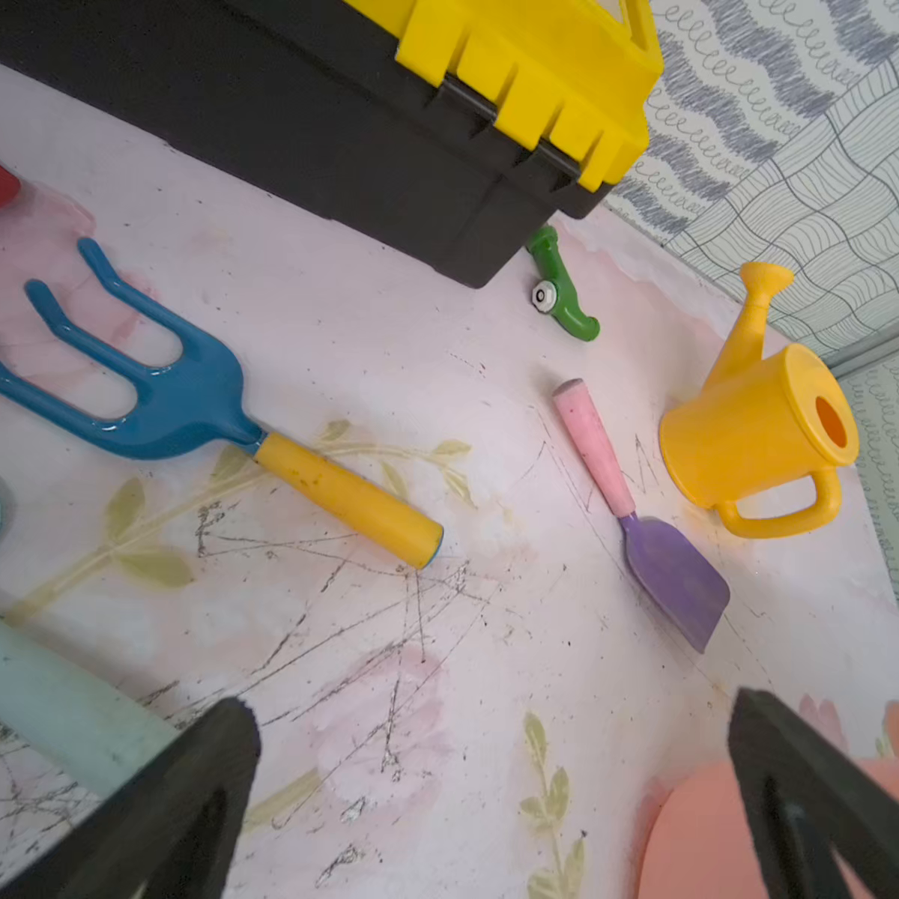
If the yellow watering can at x=766, y=428 and the blue rake at x=186, y=410 were packed in a box in reverse order from how the photo shows them, which side would the yellow watering can at x=766, y=428 be on, left or right?
left
Suppose a cable pulls the blue rake at x=186, y=410 and the yellow watering can at x=766, y=428 toward the lens at the same speed. Does the yellow watering can at x=766, y=428 arrive first?
no
So that the arms' paths don't cross, which object should the left-hand arm in the image handle, the yellow watering can at x=766, y=428 or the blue rake at x=186, y=410?
the blue rake
In a depth image where larger numbers mean farther from the camera, which would have the smaller value, the yellow watering can at x=766, y=428 or the blue rake at x=186, y=410?
the blue rake
